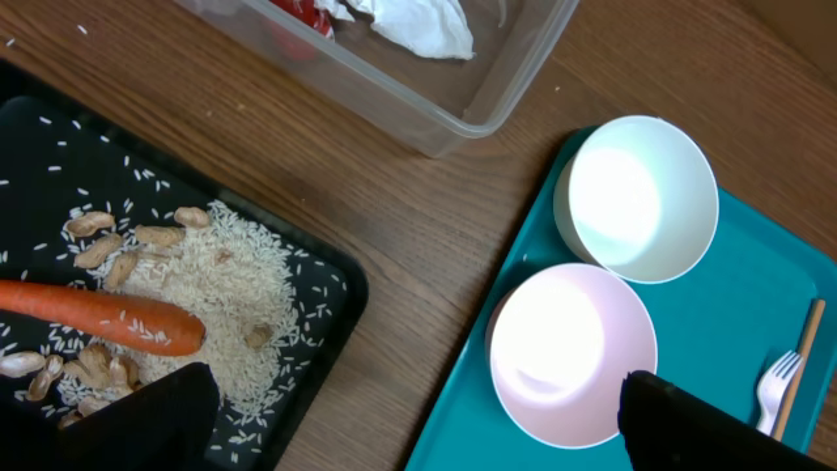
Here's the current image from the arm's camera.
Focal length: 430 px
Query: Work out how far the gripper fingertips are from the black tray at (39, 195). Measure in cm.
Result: The fingertips are 30.1cm from the black tray at (39, 195).
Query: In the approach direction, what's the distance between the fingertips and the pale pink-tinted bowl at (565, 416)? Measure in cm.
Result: Around 14.6cm forward.
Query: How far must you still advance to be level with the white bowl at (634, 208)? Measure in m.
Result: About 0.251m.
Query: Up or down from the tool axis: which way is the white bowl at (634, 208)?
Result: In the end effector's frame, the vertical direction toward the white bowl at (634, 208) is down.
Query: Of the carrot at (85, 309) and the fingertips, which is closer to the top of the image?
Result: The carrot at (85, 309) is nearer the top of the image than the fingertips.
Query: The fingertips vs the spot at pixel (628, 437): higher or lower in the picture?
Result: In the picture, the fingertips appear higher than the spot at pixel (628, 437).
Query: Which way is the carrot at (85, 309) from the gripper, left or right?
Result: Left.
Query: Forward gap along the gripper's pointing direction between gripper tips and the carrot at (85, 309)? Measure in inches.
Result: That'd be 5.3in.
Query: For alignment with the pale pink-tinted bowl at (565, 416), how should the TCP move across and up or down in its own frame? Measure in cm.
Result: The in-plane displacement from the gripper axis to the pale pink-tinted bowl at (565, 416) amounts to 10.5cm right and 17.8cm down.
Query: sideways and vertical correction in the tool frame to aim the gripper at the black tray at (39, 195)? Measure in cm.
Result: Aligning the claw with the black tray at (39, 195) in the tool frame takes 24.1cm left and 2.1cm down.
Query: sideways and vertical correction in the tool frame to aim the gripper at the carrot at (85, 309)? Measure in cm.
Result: Aligning the claw with the carrot at (85, 309) in the gripper's frame takes 20.0cm left and 7.7cm down.
